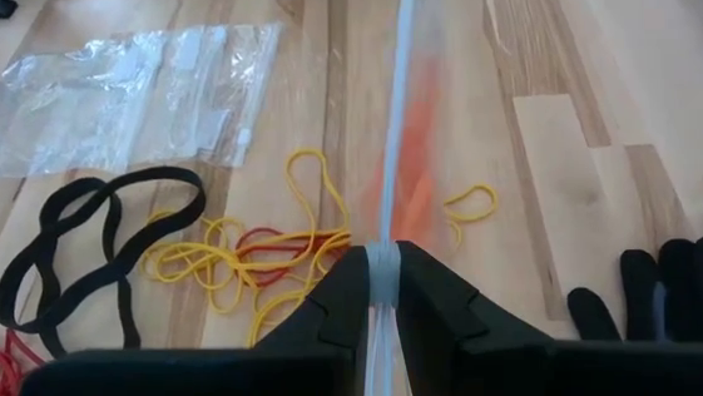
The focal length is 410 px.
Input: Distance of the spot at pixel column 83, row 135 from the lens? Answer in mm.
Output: About 343 millimetres.
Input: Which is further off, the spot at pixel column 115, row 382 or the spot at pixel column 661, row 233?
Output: The spot at pixel column 661, row 233 is the more distant one.
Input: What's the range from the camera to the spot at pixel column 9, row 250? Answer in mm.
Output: That's 295 millimetres.
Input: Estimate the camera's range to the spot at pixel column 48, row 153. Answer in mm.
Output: Close to 338 millimetres.
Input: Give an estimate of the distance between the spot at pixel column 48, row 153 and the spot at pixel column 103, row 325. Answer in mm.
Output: About 174 millimetres apart.
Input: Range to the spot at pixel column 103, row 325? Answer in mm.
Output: The depth is 260 millimetres.
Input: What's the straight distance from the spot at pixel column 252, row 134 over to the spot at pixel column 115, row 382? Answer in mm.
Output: Around 308 millimetres.
